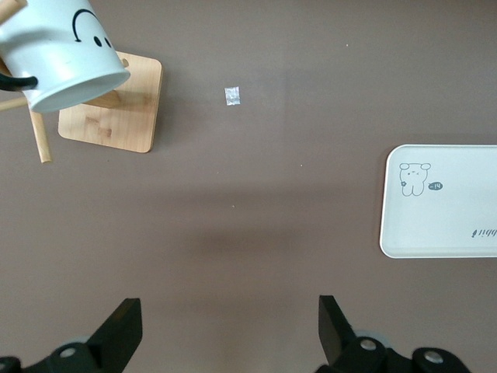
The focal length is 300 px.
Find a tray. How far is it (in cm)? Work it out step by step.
Position in the image: (439, 214)
Edges: (438, 145), (438, 257)
Size in the image = 257 - 145 = 112 px
True size: about 21.9 cm
Distance from the camera = focal length * true size / size in the image = 300 * 21.9 / 112 = 58.7 cm
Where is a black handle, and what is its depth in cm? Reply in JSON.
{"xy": [26, 85], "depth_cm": 22.6}
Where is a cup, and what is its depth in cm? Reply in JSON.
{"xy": [57, 52], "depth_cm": 23.4}
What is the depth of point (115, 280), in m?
0.579
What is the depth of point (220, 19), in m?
0.501
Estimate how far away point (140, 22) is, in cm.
49.8
